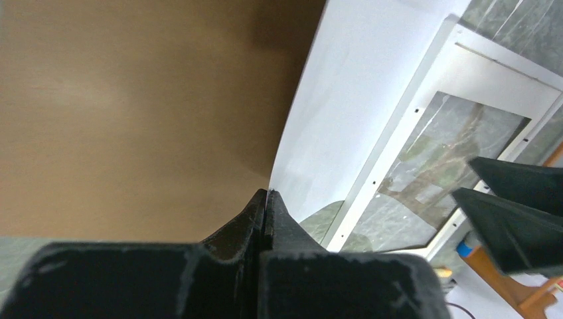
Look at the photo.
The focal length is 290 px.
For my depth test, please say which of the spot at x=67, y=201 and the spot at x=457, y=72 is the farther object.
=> The spot at x=457, y=72
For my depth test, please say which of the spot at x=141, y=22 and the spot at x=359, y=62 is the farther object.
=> The spot at x=359, y=62
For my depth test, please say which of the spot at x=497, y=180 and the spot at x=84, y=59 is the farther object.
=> The spot at x=497, y=180
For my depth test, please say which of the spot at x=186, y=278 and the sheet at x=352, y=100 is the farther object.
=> The sheet at x=352, y=100
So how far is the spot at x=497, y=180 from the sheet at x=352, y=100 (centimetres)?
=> Approximately 17.7 cm
